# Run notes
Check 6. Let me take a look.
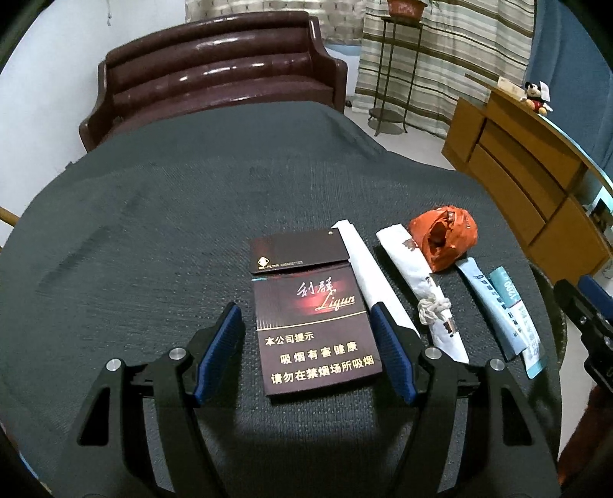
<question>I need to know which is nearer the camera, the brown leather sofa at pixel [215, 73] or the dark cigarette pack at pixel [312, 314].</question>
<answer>the dark cigarette pack</answer>
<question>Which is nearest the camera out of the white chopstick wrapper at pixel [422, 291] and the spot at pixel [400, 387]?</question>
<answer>the spot at pixel [400, 387]</answer>
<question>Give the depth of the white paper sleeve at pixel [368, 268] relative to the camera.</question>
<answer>14.3 centimeters</answer>
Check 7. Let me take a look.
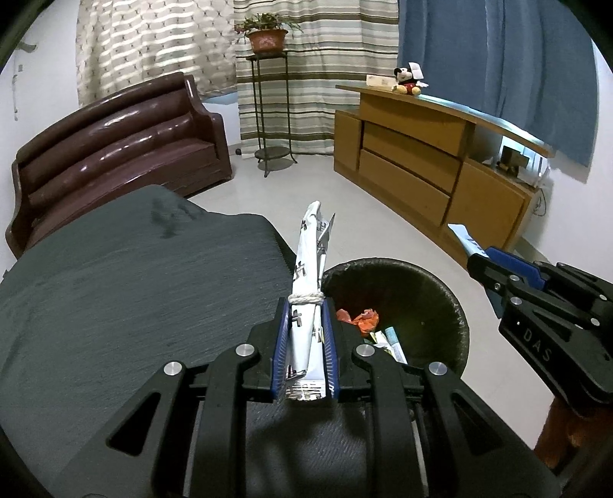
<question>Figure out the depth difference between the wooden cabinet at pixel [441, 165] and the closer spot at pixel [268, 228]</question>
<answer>62.3 centimeters</answer>
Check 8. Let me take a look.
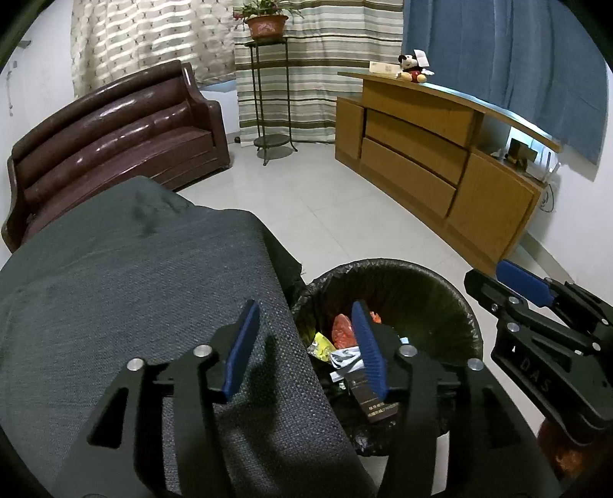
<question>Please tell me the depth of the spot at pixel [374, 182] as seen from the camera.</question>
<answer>138.9 centimeters</answer>
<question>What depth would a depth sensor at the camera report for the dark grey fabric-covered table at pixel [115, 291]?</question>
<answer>15.9 centimeters</answer>
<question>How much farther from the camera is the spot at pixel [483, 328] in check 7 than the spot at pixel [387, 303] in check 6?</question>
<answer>58.9 centimeters</answer>
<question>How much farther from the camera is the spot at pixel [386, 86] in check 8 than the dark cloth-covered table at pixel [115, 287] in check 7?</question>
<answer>70.9 centimeters</answer>
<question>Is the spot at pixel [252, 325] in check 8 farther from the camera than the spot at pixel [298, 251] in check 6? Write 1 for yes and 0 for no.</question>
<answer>0</answer>
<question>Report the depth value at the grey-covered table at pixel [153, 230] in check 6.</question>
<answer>16.9 centimeters</answer>
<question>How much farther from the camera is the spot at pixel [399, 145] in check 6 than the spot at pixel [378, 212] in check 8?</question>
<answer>28.4 centimeters</answer>
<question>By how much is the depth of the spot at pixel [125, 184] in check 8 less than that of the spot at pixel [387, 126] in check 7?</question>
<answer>69.8 centimeters</answer>
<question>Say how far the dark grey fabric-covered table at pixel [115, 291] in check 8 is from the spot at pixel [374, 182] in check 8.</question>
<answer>143.6 centimeters</answer>
